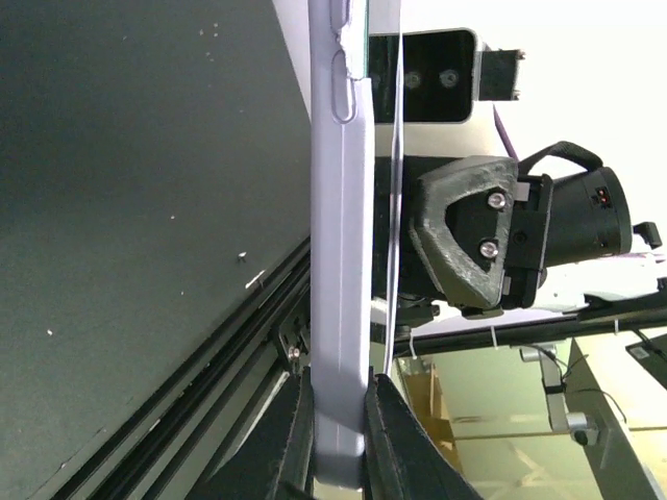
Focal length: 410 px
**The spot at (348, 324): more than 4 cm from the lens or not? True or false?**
true

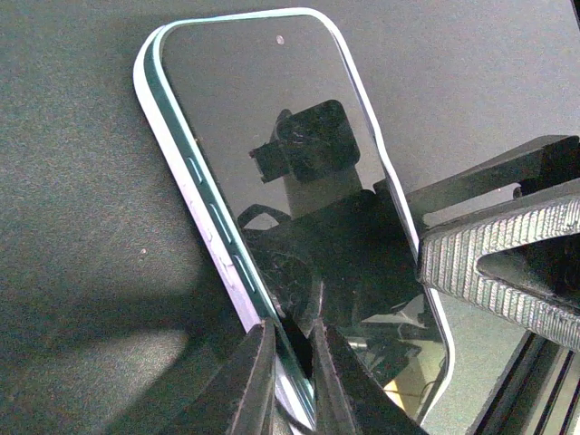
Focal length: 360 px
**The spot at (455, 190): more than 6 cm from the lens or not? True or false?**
true

